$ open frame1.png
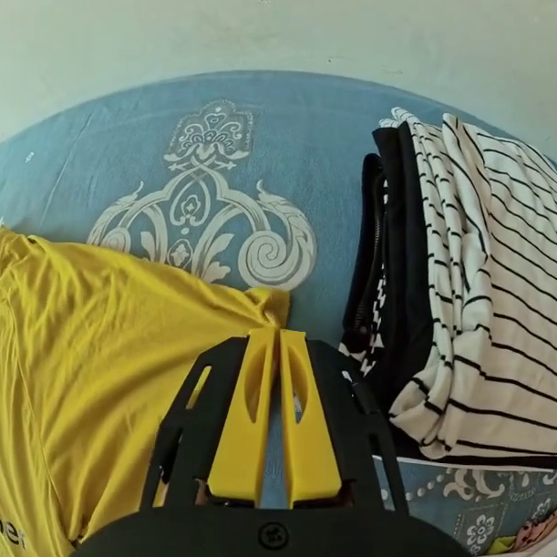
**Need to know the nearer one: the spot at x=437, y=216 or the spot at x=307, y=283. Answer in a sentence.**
Weighing the spot at x=437, y=216 against the spot at x=307, y=283 for camera distance, the nearer is the spot at x=437, y=216.

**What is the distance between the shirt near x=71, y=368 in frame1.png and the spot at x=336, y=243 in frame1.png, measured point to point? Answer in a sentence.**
The distance of the shirt near x=71, y=368 in frame1.png from the spot at x=336, y=243 in frame1.png is about 33.1 cm.

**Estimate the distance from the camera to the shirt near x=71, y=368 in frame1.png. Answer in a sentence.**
Measured from the camera, the shirt near x=71, y=368 in frame1.png is 22.2 cm away.

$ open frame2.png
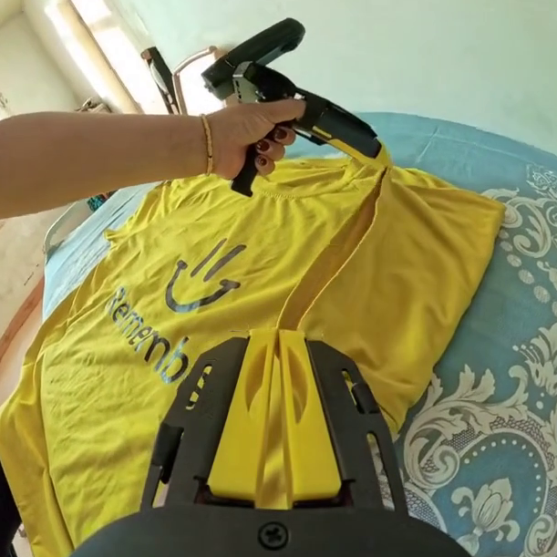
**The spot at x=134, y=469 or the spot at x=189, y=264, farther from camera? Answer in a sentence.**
Comparing how far the spot at x=134, y=469 and the spot at x=189, y=264 are from the camera, the farther is the spot at x=189, y=264.

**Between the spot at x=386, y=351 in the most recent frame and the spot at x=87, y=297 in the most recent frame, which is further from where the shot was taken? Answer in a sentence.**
Of the spot at x=87, y=297 in the most recent frame and the spot at x=386, y=351 in the most recent frame, the one sitting further away is the spot at x=87, y=297 in the most recent frame.

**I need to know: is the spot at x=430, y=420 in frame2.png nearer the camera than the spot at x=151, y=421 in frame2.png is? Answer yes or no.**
yes

